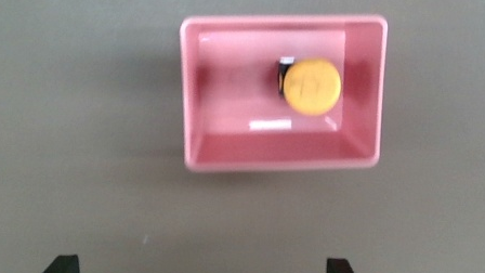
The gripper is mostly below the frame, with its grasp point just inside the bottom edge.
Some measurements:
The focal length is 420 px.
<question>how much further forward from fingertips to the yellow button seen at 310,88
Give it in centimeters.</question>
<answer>About 13.3 cm.</answer>
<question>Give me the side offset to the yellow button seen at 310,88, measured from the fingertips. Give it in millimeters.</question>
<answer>Right: 64 mm.</answer>
